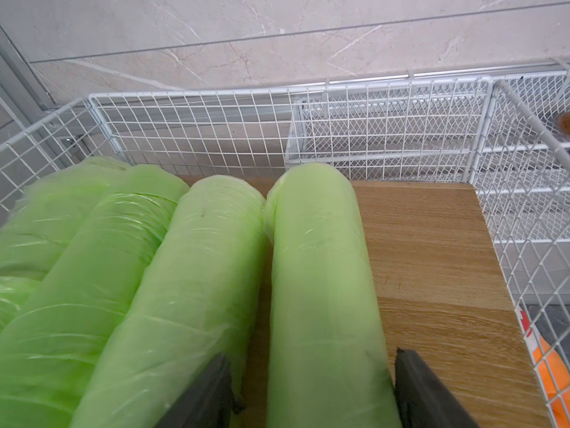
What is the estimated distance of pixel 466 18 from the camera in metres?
0.26

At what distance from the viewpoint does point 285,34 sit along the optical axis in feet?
0.99

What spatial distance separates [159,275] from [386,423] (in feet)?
0.31

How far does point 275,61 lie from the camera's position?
32.2cm

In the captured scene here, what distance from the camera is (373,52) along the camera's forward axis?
0.976 ft

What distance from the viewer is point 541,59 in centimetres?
27.4

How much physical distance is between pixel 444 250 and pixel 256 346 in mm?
117

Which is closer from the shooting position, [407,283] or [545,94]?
[407,283]

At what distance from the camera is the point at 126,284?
5.19 inches

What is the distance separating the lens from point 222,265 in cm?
12.5

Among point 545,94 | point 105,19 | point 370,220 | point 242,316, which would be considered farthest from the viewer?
point 105,19

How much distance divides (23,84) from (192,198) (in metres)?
0.37

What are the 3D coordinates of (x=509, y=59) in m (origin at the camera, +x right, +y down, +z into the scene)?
(0.241, -0.154, 0.278)

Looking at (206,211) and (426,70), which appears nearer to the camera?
(206,211)

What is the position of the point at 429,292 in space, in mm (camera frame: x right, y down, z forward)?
(78, 39, 145)

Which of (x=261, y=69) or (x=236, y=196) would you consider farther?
(x=261, y=69)

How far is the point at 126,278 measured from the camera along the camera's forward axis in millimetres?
133

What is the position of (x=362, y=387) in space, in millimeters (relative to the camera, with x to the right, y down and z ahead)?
(22, 45, 78)

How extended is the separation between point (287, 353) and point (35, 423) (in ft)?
0.26

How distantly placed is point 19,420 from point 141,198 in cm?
9.4

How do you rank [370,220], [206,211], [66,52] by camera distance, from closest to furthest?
[206,211] < [370,220] < [66,52]

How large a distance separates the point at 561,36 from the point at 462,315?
31.3cm

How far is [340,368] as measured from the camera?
0.08 meters
